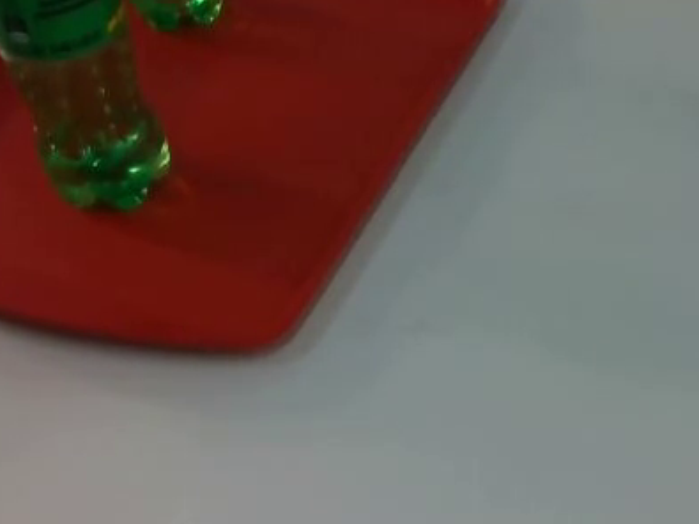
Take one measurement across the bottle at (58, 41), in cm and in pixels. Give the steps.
Actual span: about 5.5 cm
Opposite edges: (5, 63), (124, 16)
Span in the image = sqrt((124 - 5)^2 + (63 - 16)^2) = 128 px
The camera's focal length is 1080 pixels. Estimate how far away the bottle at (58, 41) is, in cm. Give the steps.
Distance from the camera = focal length * actual span / span in the image = 1080 * 5.5 / 128 = 46.4 cm
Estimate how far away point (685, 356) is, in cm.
50.6
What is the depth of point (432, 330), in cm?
51.4
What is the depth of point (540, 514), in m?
0.449
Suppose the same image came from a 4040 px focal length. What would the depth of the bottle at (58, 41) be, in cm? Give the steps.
Distance from the camera = focal length * actual span / span in the image = 4040 * 5.5 / 128 = 173.6 cm
